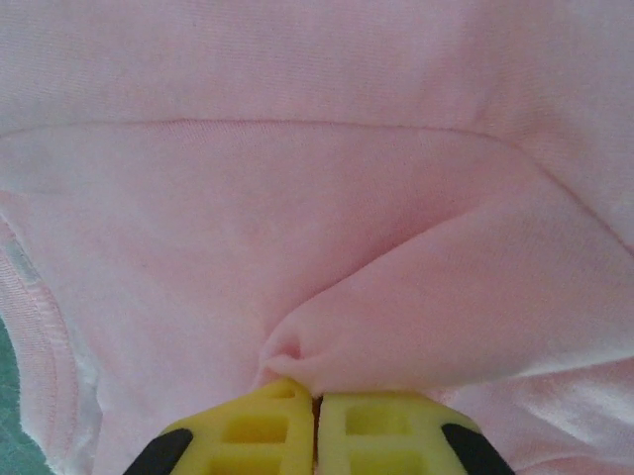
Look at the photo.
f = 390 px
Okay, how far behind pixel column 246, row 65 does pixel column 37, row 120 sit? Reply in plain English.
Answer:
Roughly 0.021 m.
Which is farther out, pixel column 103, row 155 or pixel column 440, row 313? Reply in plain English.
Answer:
pixel column 103, row 155
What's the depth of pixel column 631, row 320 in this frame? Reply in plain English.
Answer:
It's 0.077 m away.
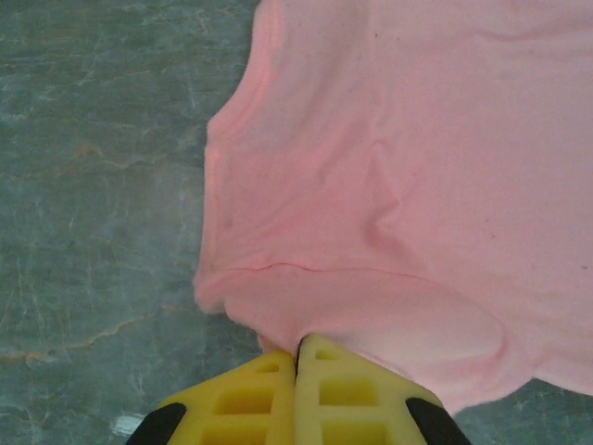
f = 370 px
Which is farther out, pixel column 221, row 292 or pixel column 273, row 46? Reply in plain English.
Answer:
pixel column 273, row 46
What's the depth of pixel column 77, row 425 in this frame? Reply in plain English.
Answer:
It's 0.243 m away.
